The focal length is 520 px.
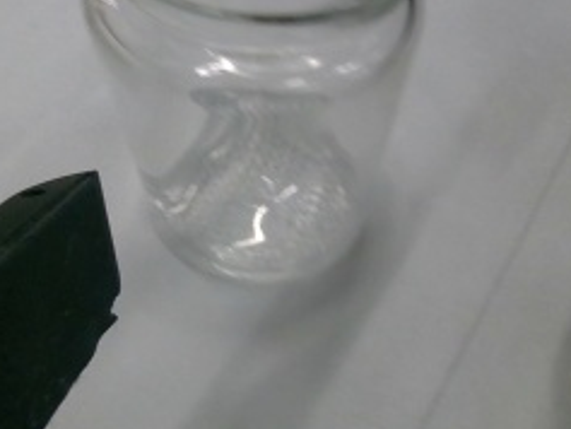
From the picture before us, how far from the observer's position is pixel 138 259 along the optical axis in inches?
6.74

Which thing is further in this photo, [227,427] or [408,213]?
[408,213]

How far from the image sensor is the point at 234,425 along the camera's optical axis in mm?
143

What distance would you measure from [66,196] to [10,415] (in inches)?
1.19

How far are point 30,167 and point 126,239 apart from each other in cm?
4.6

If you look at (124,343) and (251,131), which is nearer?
(124,343)

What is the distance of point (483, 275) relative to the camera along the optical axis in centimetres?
17.0

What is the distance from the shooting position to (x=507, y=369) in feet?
0.50

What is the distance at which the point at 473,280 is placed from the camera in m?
0.17

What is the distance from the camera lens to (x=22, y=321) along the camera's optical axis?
69mm

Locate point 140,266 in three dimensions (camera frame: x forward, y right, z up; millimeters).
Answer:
(170, -45, -17)

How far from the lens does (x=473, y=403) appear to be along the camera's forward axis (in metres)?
0.15

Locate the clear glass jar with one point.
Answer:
(249, 107)

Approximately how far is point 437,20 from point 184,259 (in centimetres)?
16.6

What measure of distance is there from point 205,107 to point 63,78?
0.06 m

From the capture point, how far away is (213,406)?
0.478 ft

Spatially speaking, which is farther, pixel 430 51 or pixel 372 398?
pixel 430 51

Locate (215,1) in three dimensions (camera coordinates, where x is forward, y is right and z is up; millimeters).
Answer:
(242, -30, 95)
